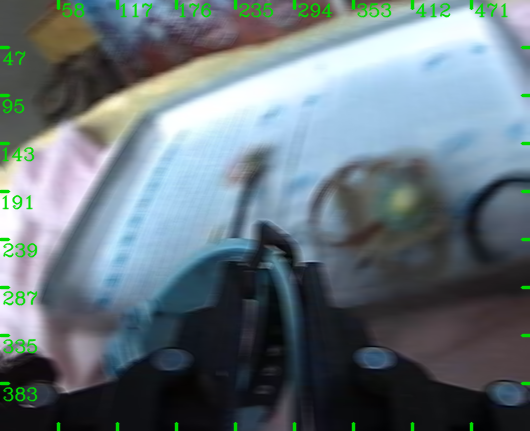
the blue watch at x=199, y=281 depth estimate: 14.2 centimetres.
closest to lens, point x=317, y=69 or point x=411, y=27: Point x=411, y=27.
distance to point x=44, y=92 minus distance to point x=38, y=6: -74.0 centimetres.
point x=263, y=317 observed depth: 12.0 centimetres.
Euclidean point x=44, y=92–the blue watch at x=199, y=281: 160.0 centimetres.
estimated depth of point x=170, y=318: 14.7 centimetres.
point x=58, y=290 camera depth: 31.6 centimetres.
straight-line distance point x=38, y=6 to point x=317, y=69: 256.4 centimetres.
